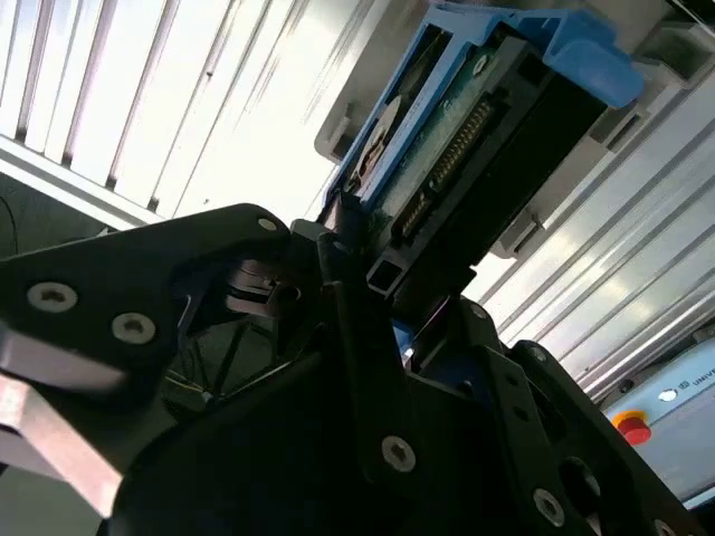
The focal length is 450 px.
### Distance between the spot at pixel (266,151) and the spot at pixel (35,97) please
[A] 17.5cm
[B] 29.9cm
A

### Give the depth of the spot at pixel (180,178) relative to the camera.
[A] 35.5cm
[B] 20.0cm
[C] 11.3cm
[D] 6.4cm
A

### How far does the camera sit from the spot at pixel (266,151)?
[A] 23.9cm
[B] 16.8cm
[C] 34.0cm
C

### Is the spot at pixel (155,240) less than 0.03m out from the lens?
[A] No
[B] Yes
A

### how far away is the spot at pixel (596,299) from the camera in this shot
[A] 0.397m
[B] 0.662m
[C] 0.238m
A

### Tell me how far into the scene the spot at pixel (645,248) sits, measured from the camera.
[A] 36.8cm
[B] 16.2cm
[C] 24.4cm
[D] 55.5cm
A

